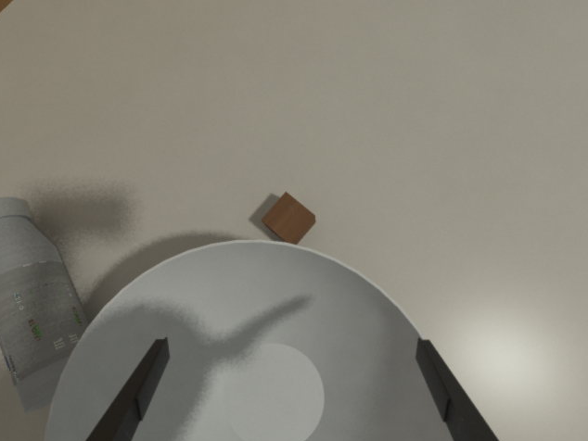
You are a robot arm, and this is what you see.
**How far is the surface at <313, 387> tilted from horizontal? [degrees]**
~0 degrees

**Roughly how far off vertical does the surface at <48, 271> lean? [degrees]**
~21 degrees

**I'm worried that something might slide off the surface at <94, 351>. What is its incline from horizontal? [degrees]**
~75 degrees

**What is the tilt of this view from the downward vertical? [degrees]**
~12 degrees

